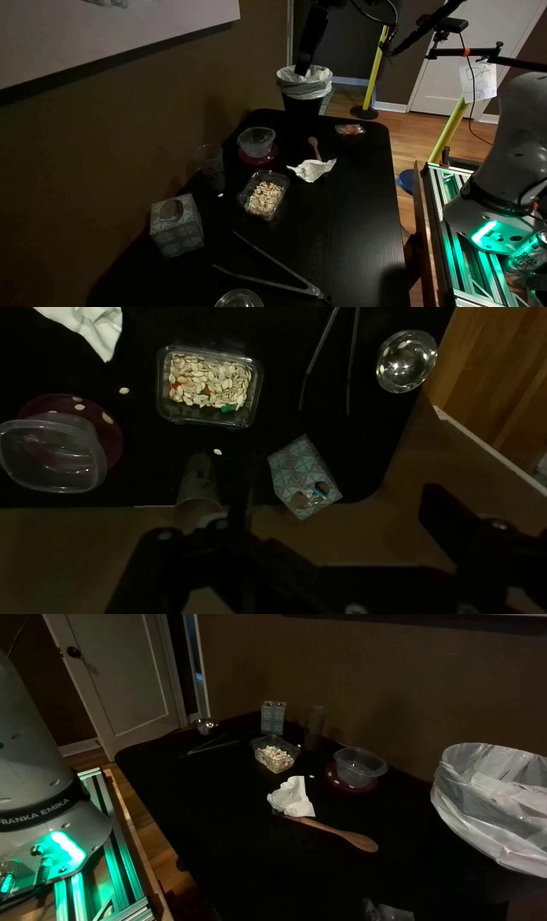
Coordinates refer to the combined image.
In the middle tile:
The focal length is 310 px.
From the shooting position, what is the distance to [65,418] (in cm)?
57.8

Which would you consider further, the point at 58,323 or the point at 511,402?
the point at 511,402

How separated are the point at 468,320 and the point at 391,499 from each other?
3.164 ft

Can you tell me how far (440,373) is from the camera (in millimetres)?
1445

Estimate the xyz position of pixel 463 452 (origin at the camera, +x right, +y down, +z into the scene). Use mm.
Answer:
(595, -30, 993)

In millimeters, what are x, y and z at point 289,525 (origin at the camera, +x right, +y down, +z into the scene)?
(35, 162, 796)

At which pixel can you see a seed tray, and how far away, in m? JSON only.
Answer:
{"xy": [195, 417], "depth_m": 0.615}

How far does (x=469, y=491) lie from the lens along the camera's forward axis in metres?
0.845

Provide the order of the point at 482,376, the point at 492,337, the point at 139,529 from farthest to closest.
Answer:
the point at 482,376 → the point at 492,337 → the point at 139,529

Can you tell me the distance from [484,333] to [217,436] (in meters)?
1.324

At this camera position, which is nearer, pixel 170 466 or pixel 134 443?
pixel 134 443

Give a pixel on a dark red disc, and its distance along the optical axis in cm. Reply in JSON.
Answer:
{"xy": [112, 443], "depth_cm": 65.9}

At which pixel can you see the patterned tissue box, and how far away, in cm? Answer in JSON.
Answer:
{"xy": [299, 470], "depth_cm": 66.6}

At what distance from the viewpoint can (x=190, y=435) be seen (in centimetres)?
68.9

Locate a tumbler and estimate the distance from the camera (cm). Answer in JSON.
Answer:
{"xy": [196, 484], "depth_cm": 61.0}

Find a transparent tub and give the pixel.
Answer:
(64, 478)

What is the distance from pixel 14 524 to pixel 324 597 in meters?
0.848

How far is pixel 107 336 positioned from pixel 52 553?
449mm

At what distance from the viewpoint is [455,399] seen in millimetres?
1533

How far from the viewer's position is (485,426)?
1654 millimetres

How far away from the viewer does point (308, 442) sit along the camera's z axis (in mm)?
722

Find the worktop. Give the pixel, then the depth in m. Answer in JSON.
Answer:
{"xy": [149, 456], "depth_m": 0.702}

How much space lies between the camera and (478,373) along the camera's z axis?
1463mm
